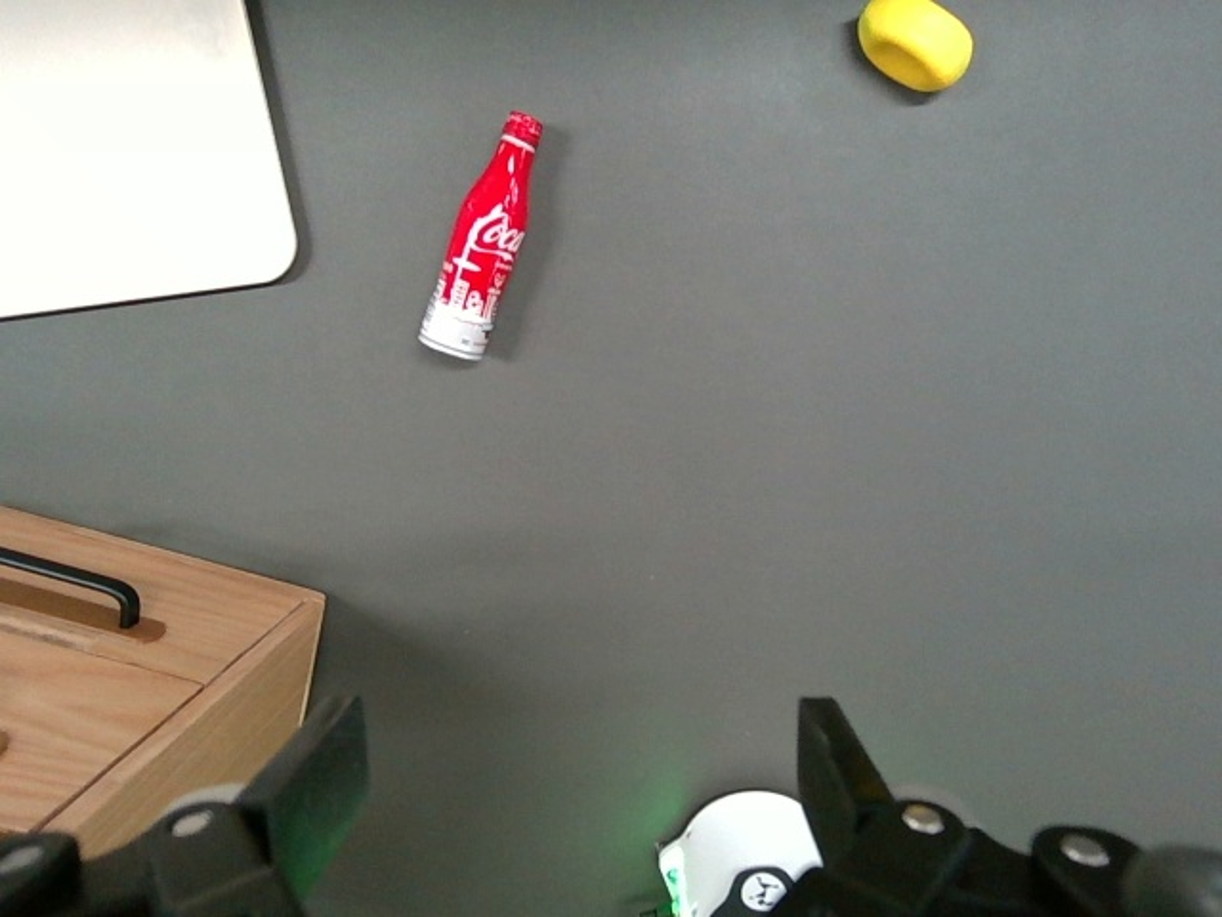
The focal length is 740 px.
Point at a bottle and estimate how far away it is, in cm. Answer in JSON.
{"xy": [480, 239], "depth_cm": 55.0}
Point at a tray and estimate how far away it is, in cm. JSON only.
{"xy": [117, 155], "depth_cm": 58.1}
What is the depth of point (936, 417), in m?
0.618
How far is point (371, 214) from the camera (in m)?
0.591
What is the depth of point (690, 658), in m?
0.671
